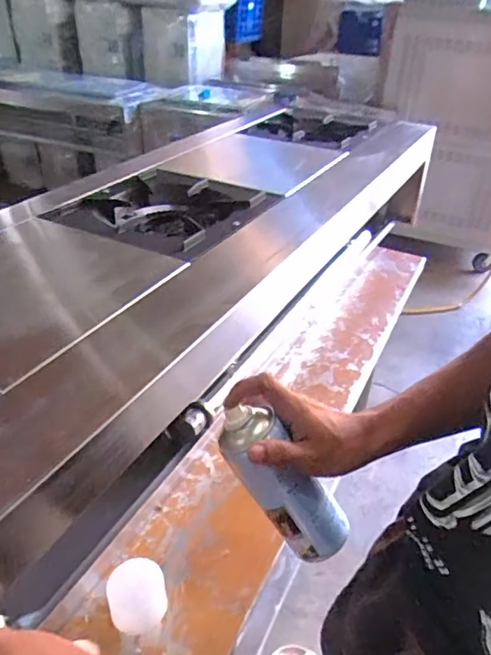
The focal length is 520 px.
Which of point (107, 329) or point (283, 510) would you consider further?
point (107, 329)

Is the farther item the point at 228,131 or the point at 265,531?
the point at 228,131

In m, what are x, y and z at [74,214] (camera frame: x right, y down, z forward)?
(-0.277, -0.184, 0.849)

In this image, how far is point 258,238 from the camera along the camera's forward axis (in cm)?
78.6

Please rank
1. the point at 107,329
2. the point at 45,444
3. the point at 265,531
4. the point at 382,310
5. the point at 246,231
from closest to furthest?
the point at 45,444 < the point at 107,329 < the point at 265,531 < the point at 246,231 < the point at 382,310

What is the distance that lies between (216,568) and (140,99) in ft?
8.234

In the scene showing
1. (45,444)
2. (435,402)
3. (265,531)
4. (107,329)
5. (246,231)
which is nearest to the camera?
(45,444)

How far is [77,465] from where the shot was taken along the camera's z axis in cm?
44.8

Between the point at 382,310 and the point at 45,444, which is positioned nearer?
the point at 45,444

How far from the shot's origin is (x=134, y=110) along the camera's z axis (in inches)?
103.16

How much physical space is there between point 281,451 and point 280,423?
0.033 meters

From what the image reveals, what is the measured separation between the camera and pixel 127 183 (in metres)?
0.983

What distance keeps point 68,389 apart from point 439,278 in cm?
259.1

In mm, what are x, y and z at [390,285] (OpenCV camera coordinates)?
(352, -101, 1275)

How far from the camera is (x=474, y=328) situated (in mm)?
2564

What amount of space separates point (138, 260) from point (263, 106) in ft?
6.286

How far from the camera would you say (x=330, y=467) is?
47.2 cm

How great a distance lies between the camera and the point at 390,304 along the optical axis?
1.205 m

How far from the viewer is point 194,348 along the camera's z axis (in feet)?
1.853

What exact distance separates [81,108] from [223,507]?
2439mm

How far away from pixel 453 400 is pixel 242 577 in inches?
14.14

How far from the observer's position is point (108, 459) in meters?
0.482

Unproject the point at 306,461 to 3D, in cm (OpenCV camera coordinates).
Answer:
(5.4, 11.9, 46.4)
